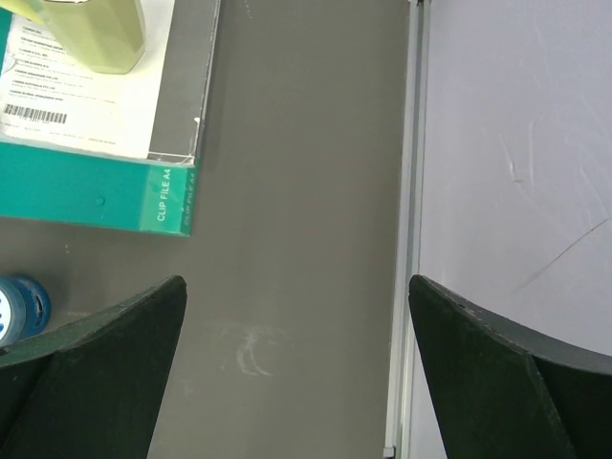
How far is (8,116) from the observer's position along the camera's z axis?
1.100 ft

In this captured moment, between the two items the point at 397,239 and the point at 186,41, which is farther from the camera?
the point at 397,239

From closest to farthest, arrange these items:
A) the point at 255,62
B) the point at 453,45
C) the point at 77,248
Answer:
the point at 77,248 → the point at 255,62 → the point at 453,45

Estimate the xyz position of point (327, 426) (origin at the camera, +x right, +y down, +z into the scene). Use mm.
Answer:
(23, 207, 397)

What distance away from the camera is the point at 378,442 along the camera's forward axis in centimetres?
41.0

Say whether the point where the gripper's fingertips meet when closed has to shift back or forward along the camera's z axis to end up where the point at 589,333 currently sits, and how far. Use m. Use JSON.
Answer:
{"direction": "forward", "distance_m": 0.124}

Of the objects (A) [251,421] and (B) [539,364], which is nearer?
(B) [539,364]

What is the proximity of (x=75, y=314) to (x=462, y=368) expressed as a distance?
358mm

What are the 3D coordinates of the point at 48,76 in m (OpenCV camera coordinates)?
(-0.245, -0.148, 0.351)

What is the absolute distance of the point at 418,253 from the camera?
47.3 centimetres

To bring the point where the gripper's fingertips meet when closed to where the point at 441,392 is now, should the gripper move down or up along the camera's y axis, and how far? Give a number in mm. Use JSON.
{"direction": "down", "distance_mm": 29}

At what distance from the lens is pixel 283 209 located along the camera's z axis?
412mm

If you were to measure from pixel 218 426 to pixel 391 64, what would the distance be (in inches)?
18.24

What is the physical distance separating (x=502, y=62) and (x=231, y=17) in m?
0.30

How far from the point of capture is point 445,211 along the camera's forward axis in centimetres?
44.9

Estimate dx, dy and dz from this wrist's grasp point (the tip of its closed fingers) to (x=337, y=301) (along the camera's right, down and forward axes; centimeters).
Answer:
(3.8, 5.6, 26.7)

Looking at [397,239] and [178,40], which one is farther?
[397,239]

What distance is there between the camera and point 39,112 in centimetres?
34.4

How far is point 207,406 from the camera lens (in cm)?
36.7

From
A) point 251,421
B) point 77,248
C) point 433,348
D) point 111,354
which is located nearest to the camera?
point 111,354

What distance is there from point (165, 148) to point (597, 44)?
1.247ft

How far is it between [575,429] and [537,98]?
0.36 m

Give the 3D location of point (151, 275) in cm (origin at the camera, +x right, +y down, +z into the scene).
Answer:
(-15.2, 4.3, 36.8)

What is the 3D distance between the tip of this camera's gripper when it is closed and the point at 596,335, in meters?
0.25

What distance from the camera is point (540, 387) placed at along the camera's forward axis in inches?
2.66

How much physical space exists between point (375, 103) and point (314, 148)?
0.10 m

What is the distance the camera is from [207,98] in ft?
1.33
